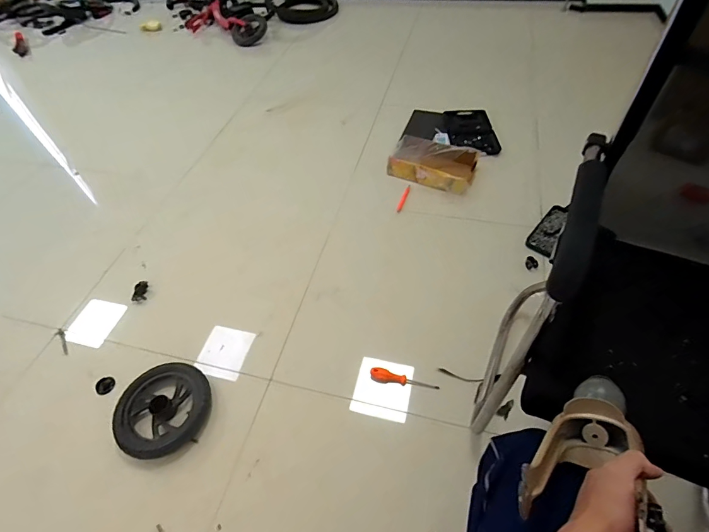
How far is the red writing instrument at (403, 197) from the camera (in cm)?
167.3
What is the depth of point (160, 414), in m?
1.10
